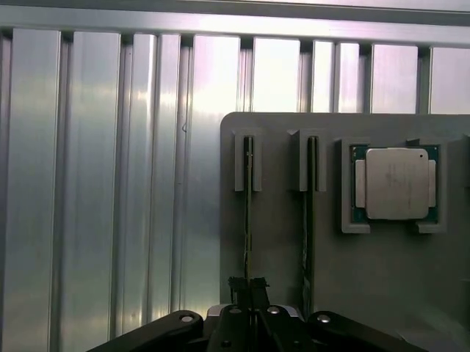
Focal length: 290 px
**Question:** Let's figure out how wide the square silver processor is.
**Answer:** 3.8 centimetres

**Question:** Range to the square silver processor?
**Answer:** 17.1 centimetres

